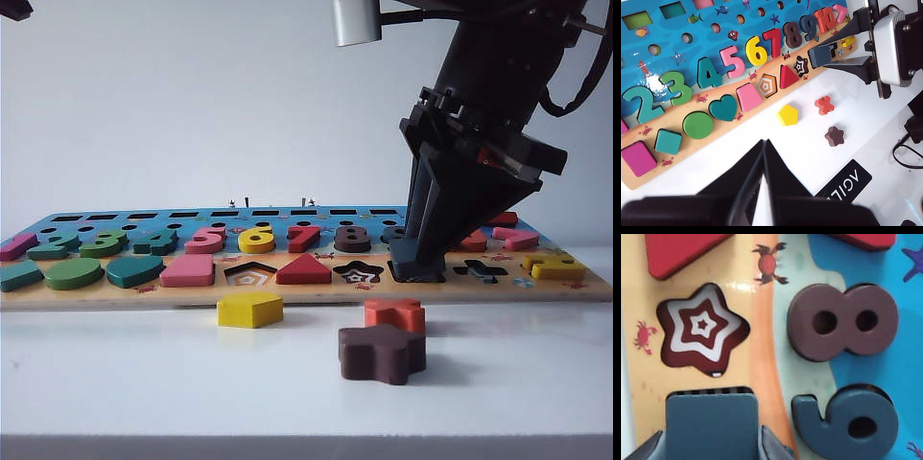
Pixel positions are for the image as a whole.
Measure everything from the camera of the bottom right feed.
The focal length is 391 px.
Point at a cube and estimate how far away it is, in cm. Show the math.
Location: (711, 440)
Edges: (666, 440), (757, 438)
Span in pixels = √((757 - 666)² + (440 - 438)²) = 91 px
Actual span ≈ 3.1 cm
Depth = focal length × actual span / span in pixels = 391 × 3.1 / 91 = 13.3 cm
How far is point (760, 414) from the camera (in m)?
0.150
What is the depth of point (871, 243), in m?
0.135
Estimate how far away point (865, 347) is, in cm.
14.0
